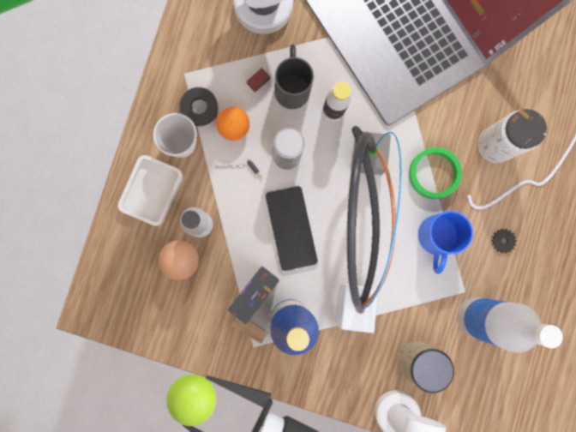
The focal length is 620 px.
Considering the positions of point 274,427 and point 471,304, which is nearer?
point 274,427

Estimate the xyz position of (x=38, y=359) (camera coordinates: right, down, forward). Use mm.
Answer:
(-762, 438, 1856)

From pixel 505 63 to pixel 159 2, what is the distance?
1184 mm

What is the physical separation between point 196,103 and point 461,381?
0.718m

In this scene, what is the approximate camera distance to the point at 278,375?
1141 mm

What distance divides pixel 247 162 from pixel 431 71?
0.390 metres

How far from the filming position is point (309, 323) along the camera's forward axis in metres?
0.936

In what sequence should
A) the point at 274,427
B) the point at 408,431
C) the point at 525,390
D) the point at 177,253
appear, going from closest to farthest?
the point at 274,427, the point at 408,431, the point at 177,253, the point at 525,390

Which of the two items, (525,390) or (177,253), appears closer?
(177,253)

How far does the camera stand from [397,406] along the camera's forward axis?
42.90 inches

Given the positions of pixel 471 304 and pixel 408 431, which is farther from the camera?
pixel 471 304

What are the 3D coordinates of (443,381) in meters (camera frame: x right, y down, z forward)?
(0.260, 0.276, 1.041)

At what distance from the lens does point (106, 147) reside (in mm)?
1912

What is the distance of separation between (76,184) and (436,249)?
48.61 inches

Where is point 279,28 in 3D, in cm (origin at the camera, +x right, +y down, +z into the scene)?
(-1.6, -36.0, 118.6)

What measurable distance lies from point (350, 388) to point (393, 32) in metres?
0.676

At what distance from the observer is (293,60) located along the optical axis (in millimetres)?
1096

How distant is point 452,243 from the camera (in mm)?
1164

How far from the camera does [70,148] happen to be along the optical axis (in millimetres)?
1909

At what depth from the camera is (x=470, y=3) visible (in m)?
1.147

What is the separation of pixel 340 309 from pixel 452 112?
1.420 ft

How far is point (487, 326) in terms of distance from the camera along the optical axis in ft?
3.284

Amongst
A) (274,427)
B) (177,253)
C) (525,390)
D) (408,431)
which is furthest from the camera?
(525,390)
